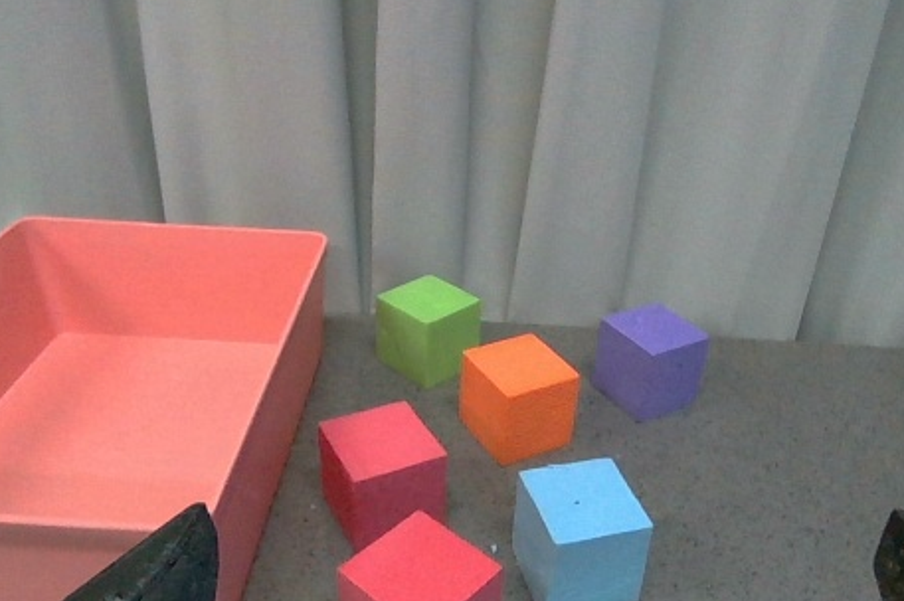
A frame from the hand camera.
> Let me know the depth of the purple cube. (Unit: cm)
About 57.2cm from the camera.
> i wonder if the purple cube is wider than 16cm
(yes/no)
no
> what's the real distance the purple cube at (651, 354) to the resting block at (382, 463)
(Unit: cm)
approx 22.7cm
